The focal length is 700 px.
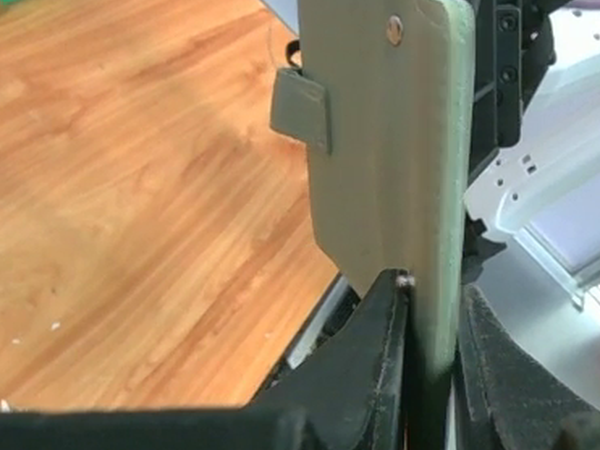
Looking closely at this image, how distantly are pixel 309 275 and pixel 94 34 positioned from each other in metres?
0.289

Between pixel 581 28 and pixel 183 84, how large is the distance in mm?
416

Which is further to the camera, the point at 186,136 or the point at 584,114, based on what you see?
the point at 186,136

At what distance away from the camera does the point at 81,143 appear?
0.594 meters

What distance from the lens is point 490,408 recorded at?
76 millimetres

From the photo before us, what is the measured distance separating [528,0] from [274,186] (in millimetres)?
417

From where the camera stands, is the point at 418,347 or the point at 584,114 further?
the point at 584,114

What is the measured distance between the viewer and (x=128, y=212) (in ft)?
1.912

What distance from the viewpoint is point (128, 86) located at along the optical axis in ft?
2.152

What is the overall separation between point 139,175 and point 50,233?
96 mm

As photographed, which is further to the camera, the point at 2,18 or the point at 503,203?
the point at 2,18

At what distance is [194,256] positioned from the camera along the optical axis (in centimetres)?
59.5

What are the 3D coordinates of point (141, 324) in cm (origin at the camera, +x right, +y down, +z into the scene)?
(-11.0, 7.1, 53.8)

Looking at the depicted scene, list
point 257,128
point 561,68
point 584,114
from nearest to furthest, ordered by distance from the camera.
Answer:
point 561,68 < point 584,114 < point 257,128

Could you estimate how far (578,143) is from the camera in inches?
20.80

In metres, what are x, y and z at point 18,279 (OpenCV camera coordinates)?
(-0.181, 0.035, 0.506)

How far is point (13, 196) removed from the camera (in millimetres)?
536

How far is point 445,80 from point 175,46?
25.42 inches

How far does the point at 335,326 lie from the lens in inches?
25.32

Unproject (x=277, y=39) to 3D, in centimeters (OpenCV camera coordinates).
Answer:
(-2.3, -21.6, 82.7)

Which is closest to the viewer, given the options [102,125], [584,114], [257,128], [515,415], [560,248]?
[515,415]

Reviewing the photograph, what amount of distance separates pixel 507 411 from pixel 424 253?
50 millimetres

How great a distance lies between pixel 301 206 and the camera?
699 millimetres
